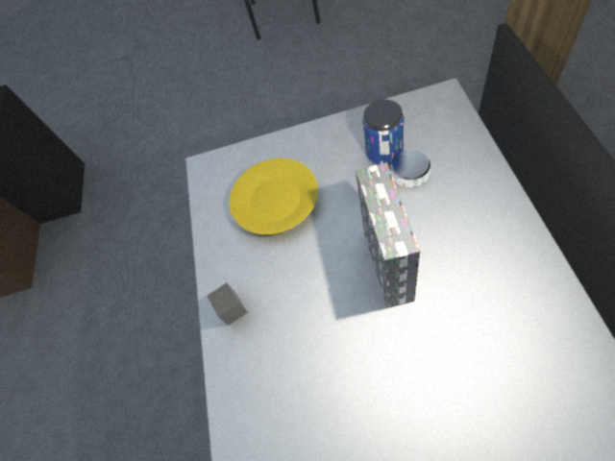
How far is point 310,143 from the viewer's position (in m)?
1.06

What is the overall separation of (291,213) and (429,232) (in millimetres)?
300

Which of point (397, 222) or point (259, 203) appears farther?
point (259, 203)

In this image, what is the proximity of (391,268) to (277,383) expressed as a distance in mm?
317

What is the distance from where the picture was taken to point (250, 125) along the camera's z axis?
229.5 cm

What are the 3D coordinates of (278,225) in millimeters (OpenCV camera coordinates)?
(-65, -12, 944)

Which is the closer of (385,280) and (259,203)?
(385,280)

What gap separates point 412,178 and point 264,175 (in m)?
0.35

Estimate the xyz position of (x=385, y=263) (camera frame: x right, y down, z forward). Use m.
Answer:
(0.118, 0.050, 0.643)

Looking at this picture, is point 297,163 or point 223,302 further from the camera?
point 297,163

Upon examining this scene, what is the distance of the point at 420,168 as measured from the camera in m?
0.92

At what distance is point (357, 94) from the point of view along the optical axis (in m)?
2.26

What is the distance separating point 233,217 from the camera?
0.96 meters

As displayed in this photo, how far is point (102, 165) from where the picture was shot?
2349 mm

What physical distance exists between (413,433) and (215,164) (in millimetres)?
748

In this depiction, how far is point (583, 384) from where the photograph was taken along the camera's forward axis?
698mm

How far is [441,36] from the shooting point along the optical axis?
236.6cm
